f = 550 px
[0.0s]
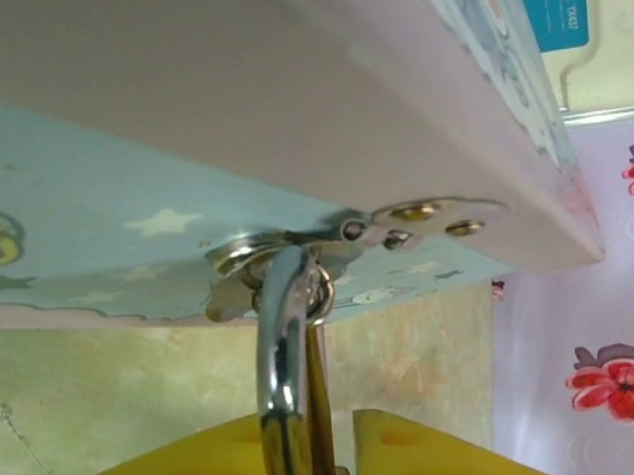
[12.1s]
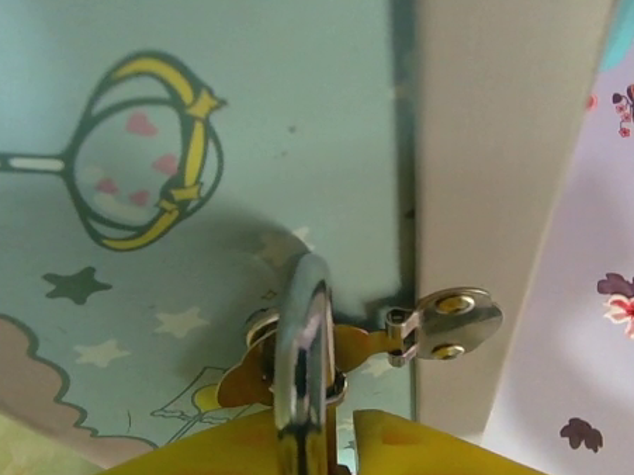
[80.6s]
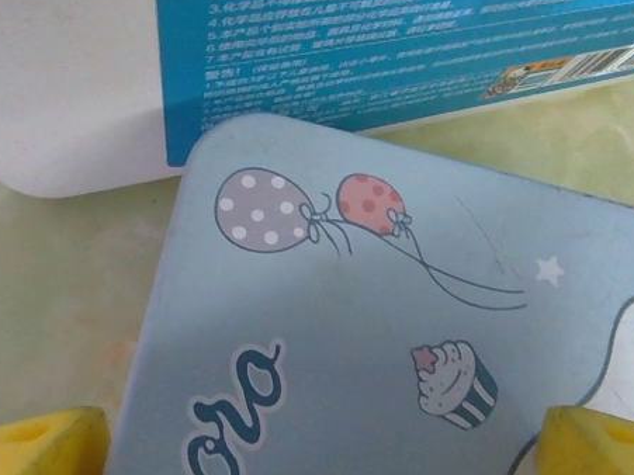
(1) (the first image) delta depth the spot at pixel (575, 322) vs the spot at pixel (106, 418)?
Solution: 523 mm.
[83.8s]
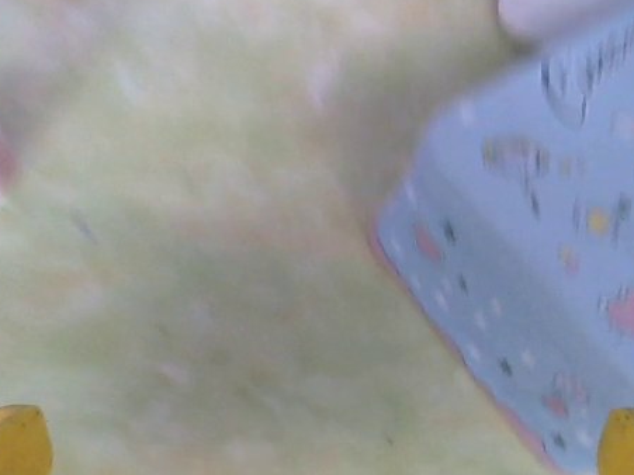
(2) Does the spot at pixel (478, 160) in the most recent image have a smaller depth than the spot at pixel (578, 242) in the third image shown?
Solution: No.
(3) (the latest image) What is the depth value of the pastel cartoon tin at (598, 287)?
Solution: 154 mm.
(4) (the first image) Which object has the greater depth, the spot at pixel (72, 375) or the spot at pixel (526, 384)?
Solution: The spot at pixel (526, 384).
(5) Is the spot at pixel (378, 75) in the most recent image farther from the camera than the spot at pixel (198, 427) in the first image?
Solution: Yes.
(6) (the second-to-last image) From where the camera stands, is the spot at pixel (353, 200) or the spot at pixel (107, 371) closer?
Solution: The spot at pixel (353, 200).
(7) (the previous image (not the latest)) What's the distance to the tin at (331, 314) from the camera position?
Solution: 94 mm.
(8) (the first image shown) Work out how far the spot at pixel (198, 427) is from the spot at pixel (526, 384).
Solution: 576 mm.
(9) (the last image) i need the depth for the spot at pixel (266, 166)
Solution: 235 mm.
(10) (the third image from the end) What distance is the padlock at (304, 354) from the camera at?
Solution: 62 mm.
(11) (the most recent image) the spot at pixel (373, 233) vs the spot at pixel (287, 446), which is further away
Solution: The spot at pixel (373, 233).
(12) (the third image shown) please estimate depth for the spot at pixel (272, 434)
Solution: 85 mm.
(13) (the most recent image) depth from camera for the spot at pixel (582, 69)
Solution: 188 mm.
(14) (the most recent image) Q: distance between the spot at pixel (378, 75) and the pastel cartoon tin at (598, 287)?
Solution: 155 mm.
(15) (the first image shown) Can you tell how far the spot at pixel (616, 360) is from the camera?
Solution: 625 mm.
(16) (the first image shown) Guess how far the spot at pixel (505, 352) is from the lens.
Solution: 681 mm.
